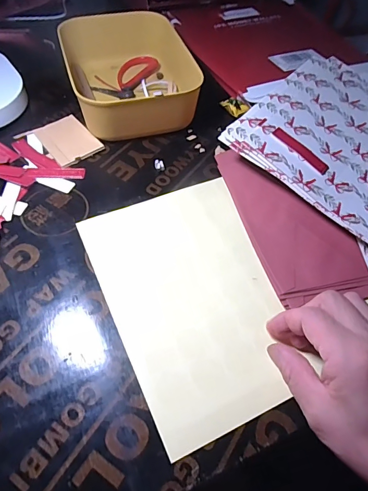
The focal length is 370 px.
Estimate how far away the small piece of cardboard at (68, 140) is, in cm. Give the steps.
Endpoints: (33, 131), (104, 148)
True size: about 8.1 cm
Size in pixels = sqrt((104 - 33)^2 + (148 - 131)^2) = 73 px
Depth = focal length * true size / size in pixels = 370 * 8.1 / 73 = 41.1 cm
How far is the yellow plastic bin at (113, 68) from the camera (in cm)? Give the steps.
Endpoints: (68, 76), (203, 76)
True size: about 16.1 cm
Size in pixels = 203 - 68 = 135 px
Depth = focal length * true size / size in pixels = 370 * 16.1 / 135 = 44.1 cm
